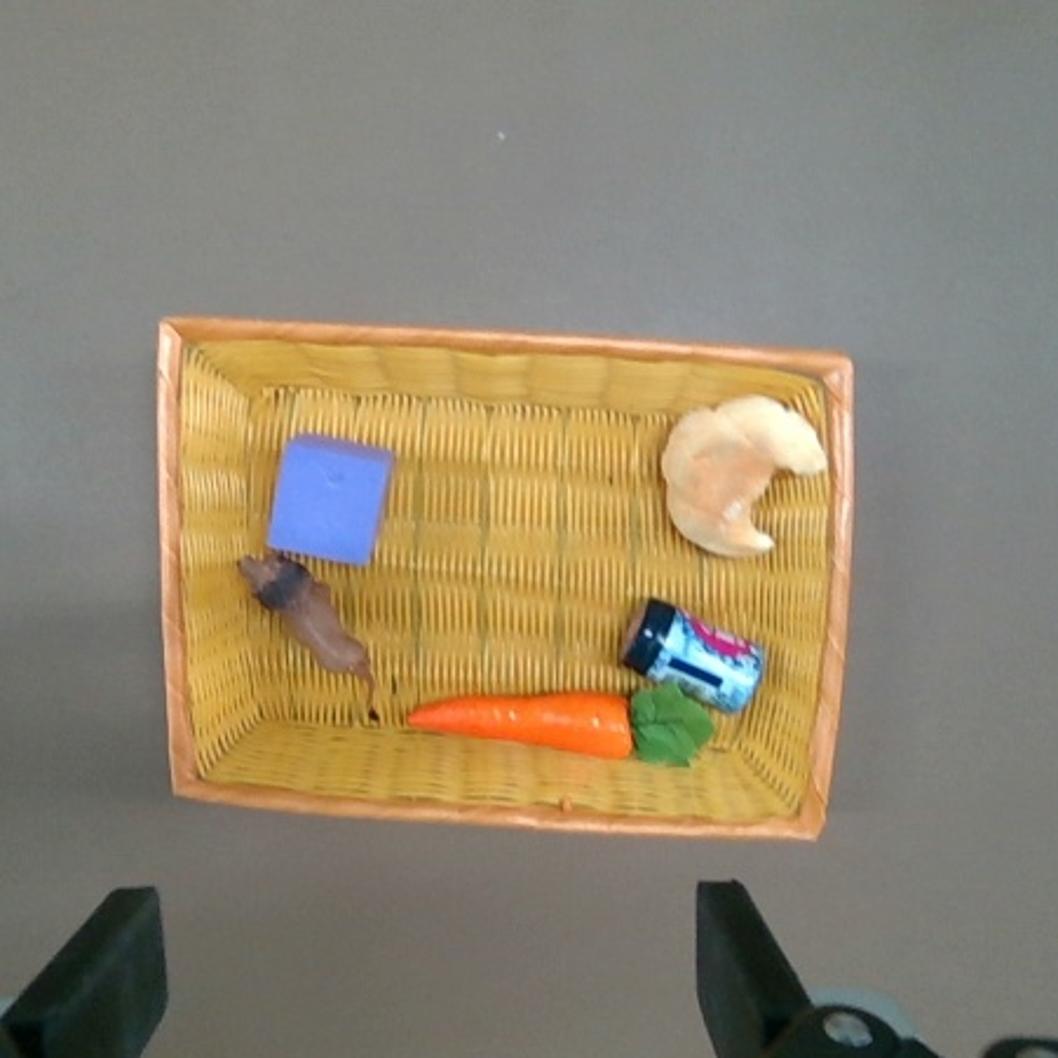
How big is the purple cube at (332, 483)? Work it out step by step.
True size ≈ 6.9 cm
Opposite edges: (317, 558), (341, 440)
Size in pixels = √((341 - 317)² + (558 - 440)²) = 120 px
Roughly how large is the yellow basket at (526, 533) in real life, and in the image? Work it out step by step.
True size ≈ 39.5 cm
Opposite edges: (162, 563), (846, 596)
Size in pixels = √((846 - 162)² + (596 - 563)²) = 685 px
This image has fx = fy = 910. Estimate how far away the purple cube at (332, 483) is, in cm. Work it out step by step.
Distance from the camera = focal length × true size / size in pixels = 910 × 6.9 / 120 = 52.3 cm
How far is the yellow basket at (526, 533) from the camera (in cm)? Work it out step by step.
Distance from the camera = focal length × true size / size in pixels = 910 × 39.5 / 685 = 52.5 cm
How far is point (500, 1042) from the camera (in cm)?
61.8
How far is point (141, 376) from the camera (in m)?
0.578
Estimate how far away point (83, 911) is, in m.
0.617
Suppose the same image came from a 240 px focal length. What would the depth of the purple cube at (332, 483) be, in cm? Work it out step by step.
Distance from the camera = focal length × true size / size in pixels = 240 × 6.9 / 120 = 13.8 cm
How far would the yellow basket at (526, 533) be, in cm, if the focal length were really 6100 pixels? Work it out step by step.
Distance from the camera = focal length × true size / size in pixels = 6100 × 39.5 / 685 = 351.8 cm
